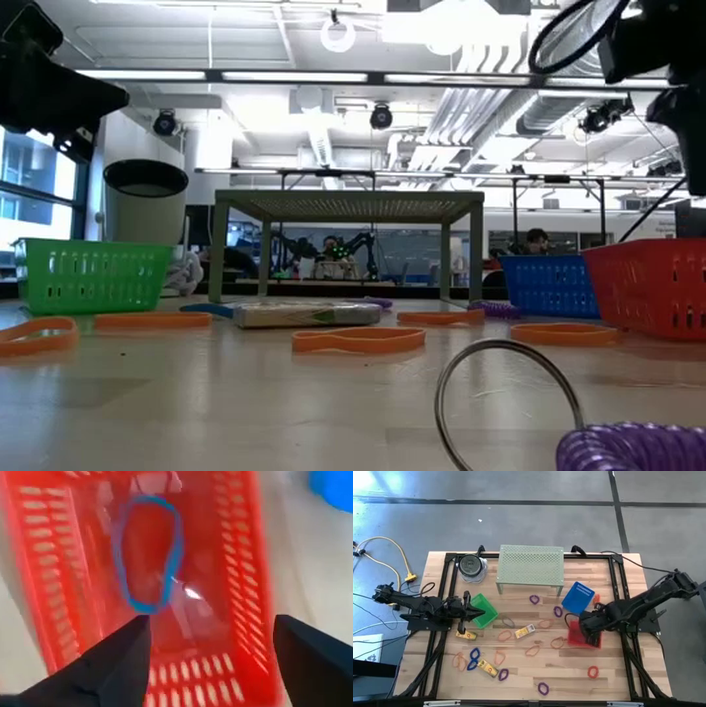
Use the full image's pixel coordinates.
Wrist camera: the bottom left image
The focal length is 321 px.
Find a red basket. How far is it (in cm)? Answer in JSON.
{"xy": [24, 541], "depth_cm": 14.5}
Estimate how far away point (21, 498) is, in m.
0.147
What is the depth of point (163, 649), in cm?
21.5
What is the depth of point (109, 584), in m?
0.204
